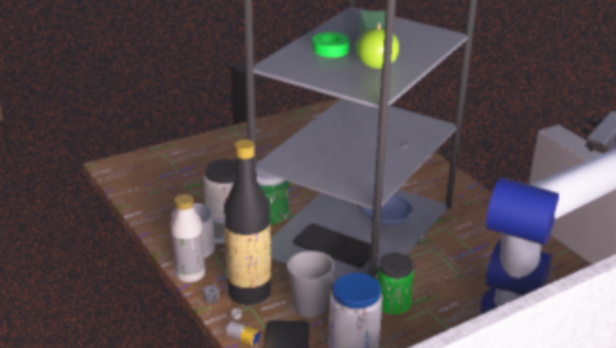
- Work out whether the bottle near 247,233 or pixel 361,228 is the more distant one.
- pixel 361,228
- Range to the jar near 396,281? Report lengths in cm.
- approximately 144 cm
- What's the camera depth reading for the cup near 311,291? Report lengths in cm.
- approximately 143 cm
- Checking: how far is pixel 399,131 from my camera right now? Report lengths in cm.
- approximately 164 cm
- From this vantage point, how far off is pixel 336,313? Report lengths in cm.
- approximately 133 cm
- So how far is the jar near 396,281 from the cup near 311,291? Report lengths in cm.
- approximately 14 cm
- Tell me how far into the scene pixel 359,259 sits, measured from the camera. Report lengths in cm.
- approximately 159 cm
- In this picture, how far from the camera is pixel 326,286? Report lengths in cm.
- approximately 144 cm
